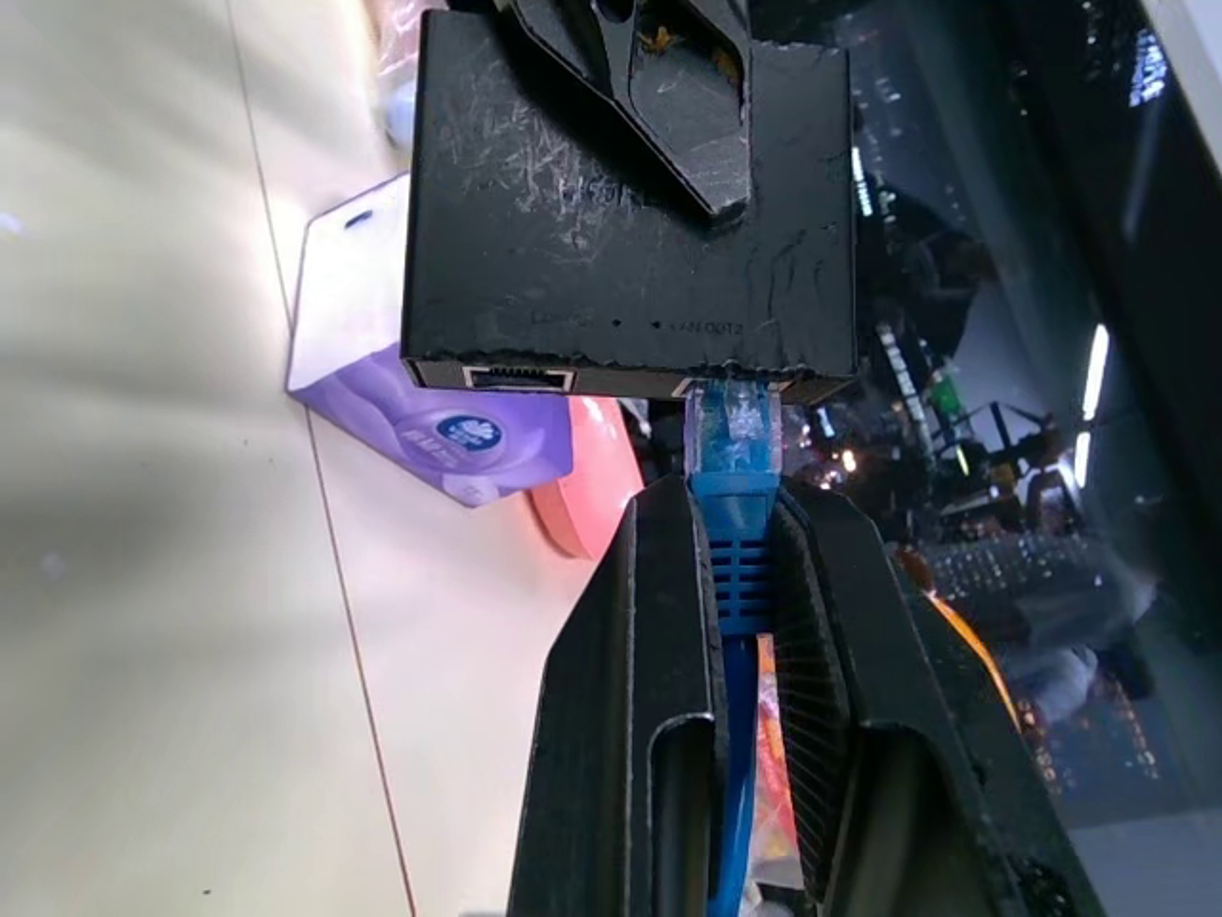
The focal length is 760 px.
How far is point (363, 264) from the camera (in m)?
0.318
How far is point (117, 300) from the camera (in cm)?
24.3
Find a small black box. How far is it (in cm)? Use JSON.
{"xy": [566, 272], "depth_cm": 9.8}
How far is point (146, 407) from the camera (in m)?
0.237
